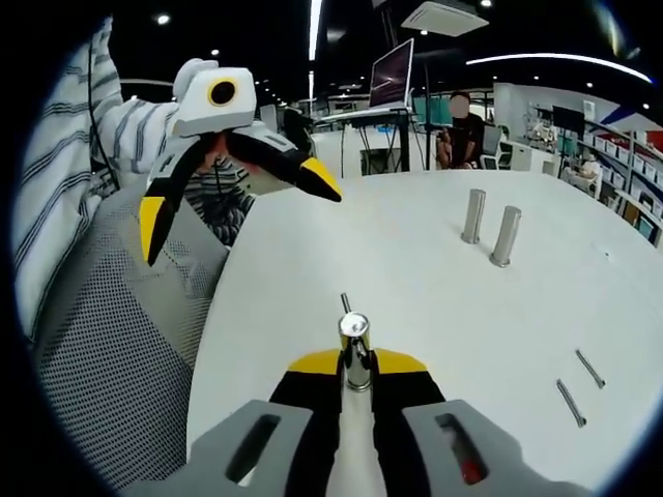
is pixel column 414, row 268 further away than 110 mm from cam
yes
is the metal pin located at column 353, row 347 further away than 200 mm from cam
no
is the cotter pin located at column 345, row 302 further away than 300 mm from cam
no
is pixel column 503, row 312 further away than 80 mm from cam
yes
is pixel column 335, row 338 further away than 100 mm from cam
yes
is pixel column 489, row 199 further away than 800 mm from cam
no
